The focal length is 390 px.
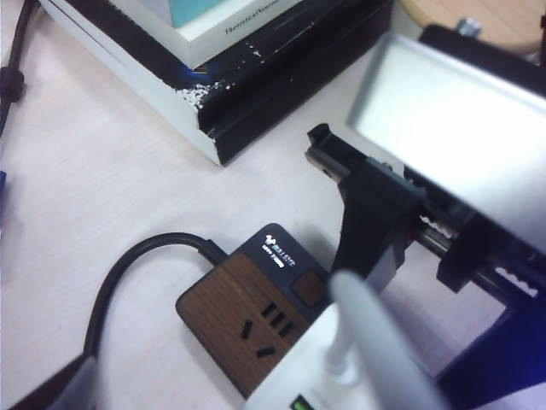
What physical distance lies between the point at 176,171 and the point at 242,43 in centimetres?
9.5

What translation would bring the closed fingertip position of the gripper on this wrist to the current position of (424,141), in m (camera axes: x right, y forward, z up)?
(0.045, 0.000, 0.054)

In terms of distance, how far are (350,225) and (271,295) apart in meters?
0.068

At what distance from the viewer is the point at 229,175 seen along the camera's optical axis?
0.873ft

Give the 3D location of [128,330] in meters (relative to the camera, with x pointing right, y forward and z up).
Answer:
(-0.086, 0.220, -0.071)

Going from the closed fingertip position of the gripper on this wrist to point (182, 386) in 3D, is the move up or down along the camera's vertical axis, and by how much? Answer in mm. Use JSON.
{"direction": "down", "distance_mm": 59}

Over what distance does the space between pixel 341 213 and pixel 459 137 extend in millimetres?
168

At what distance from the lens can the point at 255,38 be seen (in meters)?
0.256

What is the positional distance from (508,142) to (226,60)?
0.198m

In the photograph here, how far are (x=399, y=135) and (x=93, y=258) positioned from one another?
20.6cm

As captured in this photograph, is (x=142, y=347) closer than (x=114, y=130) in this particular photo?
Yes

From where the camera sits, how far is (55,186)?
25.7 cm

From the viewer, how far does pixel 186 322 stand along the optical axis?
194 mm

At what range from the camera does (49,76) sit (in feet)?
0.975

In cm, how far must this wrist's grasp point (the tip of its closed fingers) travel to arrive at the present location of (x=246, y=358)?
9.9

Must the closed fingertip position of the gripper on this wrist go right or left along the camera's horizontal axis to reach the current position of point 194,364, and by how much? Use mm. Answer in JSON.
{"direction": "left", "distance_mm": 38}

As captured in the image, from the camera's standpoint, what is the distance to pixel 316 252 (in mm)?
244

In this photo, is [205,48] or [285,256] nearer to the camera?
[285,256]

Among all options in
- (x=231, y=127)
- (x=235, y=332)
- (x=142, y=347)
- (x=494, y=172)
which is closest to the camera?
(x=494, y=172)

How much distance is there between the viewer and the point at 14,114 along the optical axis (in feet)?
0.921

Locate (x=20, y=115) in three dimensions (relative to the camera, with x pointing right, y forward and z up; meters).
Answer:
(-0.188, 0.280, 0.065)

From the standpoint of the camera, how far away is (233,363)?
0.610 feet

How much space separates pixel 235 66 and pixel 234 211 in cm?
9.2

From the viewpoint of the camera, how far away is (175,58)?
0.244m

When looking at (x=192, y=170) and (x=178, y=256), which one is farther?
(x=192, y=170)

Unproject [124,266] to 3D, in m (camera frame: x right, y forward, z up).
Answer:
(-0.092, 0.229, -0.035)

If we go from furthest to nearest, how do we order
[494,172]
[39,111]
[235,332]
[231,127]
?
[39,111]
[231,127]
[235,332]
[494,172]
